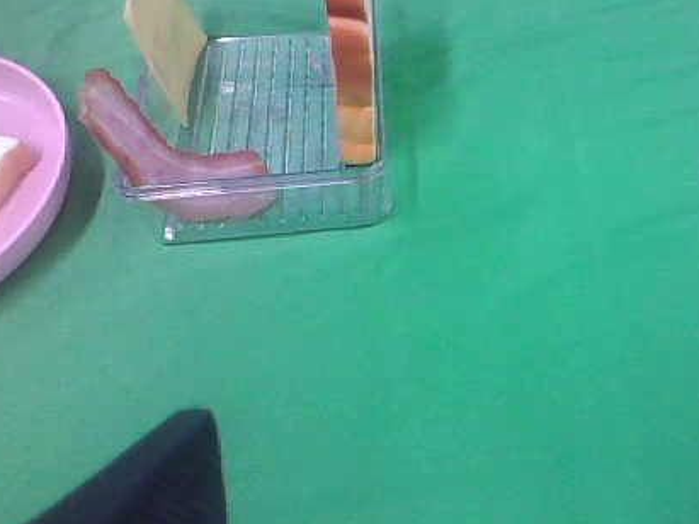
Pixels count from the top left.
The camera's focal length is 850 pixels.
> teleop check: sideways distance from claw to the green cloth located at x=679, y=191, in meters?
For the green cloth located at x=679, y=191: 0.125 m right.
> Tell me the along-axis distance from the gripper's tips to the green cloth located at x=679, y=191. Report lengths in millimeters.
Around 345 mm to go.
